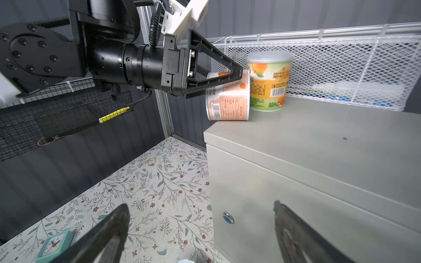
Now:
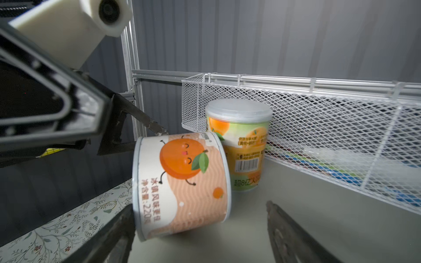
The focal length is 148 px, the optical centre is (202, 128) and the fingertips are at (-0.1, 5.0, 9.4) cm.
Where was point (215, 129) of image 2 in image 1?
[256, 70]
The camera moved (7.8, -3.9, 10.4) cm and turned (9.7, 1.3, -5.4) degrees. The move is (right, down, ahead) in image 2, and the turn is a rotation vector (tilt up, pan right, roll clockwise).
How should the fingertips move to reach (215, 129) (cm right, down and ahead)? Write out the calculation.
Match in image 1: (256, 70)
Lens distortion: small
With the camera's turn undone = (256, 70) rotated by (-9.7, -1.3, 5.4) degrees = (254, 102)
Parallax in x = 254 - 215 = 39 px
Pixels from centre = 254 - 202 = 52 px
Depth = (focal length * move right - pixels from centre * move ahead) / parallax = (148 * 7.8 - 52 * 10.4) / 39 = (1154.4 - 540.8) / 39 = 613.6 / 39 = 15.7 cm
Right of the camera = (x - centre x) * depth / focal length = (215 - 202) * 15.7 / 148 = 1.4 cm
Down from the camera = (y - centre y) * depth / focal length = (129 - 128) * 15.7 / 148 = 0.1 cm
From the fingertips = (right, down, depth) - fingertips = (1.4, 0.1, 15.7) - (-0.1, 5.0, 9.4) = (1.5, -4.9, 6.3) cm
Between the fingers? no
